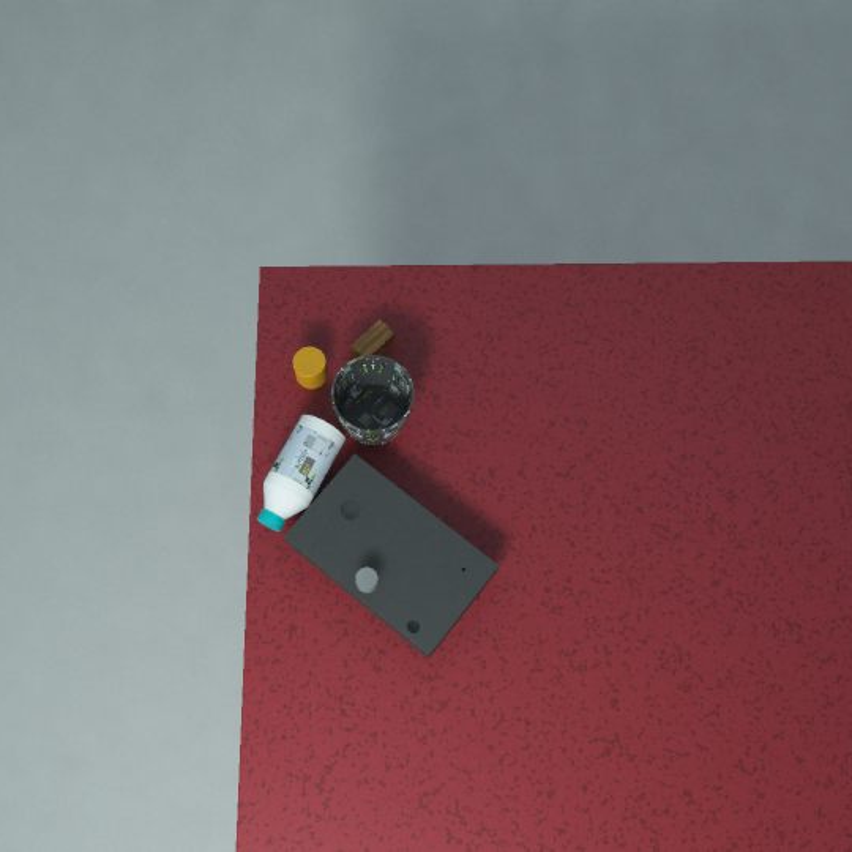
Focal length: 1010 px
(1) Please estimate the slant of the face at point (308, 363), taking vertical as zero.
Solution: 90 degrees
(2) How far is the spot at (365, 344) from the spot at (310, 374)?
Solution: 3 in
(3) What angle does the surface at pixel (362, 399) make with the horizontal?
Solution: 0 degrees
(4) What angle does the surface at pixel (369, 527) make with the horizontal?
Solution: 0 degrees
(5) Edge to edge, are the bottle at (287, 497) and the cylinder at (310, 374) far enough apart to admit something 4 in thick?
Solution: no
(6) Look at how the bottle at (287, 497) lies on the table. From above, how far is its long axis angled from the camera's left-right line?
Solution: 63 degrees
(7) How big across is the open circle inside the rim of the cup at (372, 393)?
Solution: 3 in
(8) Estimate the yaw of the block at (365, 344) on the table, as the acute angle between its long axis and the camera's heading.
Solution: 40 degrees
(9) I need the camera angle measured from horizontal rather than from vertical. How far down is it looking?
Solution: 71 degrees
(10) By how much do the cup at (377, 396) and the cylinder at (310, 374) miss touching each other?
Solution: 1 in
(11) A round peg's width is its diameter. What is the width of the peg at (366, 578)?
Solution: 1 in
